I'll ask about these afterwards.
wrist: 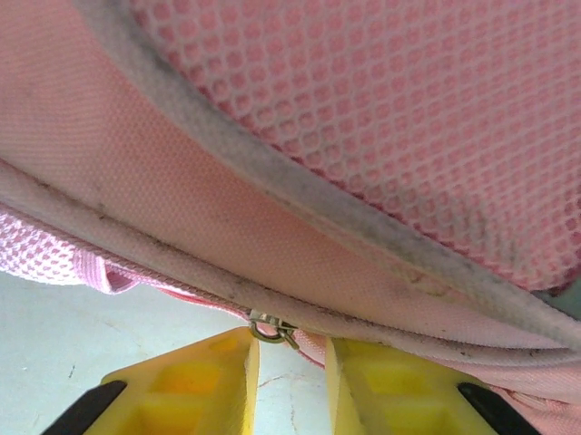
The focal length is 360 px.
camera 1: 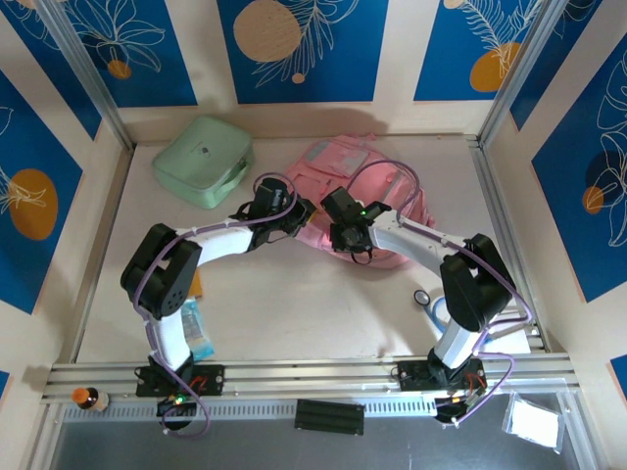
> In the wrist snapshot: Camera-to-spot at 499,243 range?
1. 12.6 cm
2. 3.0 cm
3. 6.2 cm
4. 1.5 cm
3. 6.2 cm
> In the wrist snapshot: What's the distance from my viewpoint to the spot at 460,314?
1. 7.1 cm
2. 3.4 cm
1. 7.1 cm
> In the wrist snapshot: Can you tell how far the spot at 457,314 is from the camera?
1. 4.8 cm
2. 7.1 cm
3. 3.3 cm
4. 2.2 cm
2. 7.1 cm
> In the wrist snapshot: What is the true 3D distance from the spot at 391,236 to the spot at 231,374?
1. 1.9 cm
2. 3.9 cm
2. 3.9 cm
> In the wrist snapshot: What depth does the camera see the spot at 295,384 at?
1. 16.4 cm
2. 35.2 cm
1. 16.4 cm
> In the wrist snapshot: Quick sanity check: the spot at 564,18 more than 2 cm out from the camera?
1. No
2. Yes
2. Yes
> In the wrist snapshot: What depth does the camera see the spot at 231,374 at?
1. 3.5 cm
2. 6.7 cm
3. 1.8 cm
2. 6.7 cm
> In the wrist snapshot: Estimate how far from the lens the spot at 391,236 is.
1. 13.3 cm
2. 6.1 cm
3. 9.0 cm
2. 6.1 cm
